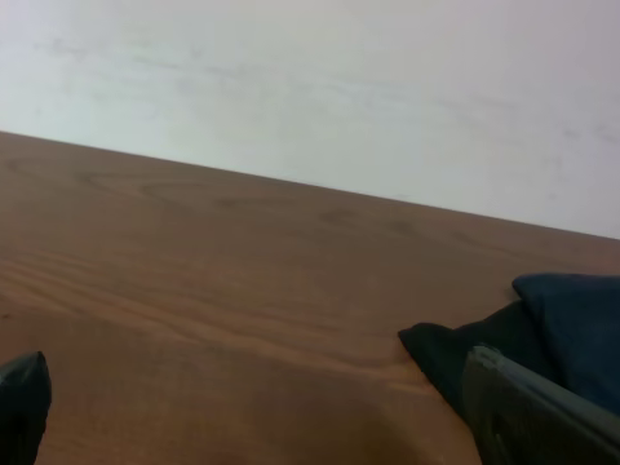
Operator: Tell me whether the jaws would still fall short of the fabric at (581,331) once pushed 30 centimeters along their axis.
Options: Yes | No
Robot: No
Operator: Sideways distance, fingertips to the fabric at (581,331)?
Options: 27.5 centimeters to the right | 27.5 centimeters to the left
Robot: 27.5 centimeters to the right
